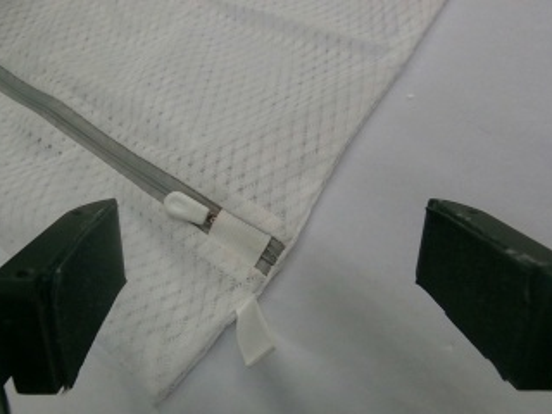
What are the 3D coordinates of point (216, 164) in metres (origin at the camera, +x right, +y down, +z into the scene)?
(-0.028, -0.020, 0.175)

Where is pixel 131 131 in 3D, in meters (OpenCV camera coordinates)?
(-0.075, -0.039, 0.190)

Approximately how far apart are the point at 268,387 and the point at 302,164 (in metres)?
0.09

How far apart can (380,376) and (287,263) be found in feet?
0.17

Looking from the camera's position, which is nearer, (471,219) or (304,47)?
(471,219)

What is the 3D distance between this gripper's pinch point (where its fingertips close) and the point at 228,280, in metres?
0.05

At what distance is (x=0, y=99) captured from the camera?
0.21m

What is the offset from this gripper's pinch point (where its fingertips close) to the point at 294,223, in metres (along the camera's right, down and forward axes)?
(0.007, 0.000, 0.046)

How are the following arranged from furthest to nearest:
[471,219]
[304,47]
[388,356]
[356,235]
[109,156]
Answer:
[304,47] > [109,156] > [356,235] > [388,356] > [471,219]

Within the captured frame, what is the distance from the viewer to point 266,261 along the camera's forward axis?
15.3cm

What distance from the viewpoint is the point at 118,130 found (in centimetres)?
19.1

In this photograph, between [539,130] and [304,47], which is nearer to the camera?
[539,130]

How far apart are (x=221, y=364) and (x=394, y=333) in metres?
0.06

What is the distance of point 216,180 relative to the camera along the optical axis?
6.71 inches

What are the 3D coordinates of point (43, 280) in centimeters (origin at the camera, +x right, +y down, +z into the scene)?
(-4.1, 1.3, 6.3)

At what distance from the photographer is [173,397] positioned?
5.27 inches

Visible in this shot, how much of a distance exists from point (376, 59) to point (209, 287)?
14.1cm

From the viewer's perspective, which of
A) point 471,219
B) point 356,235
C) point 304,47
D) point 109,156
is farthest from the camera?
point 304,47

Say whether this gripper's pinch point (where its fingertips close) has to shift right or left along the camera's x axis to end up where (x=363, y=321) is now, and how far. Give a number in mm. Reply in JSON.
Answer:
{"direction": "right", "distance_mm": 31}

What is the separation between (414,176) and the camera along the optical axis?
0.17 metres

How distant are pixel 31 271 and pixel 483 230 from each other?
8.9 cm

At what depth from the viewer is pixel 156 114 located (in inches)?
7.66

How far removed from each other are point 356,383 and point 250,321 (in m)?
0.04

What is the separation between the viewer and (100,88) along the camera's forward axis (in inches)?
8.20

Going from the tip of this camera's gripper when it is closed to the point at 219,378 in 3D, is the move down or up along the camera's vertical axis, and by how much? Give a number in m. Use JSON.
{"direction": "down", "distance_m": 0.056}

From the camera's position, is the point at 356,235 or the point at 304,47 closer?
the point at 356,235

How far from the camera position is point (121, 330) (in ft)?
0.48
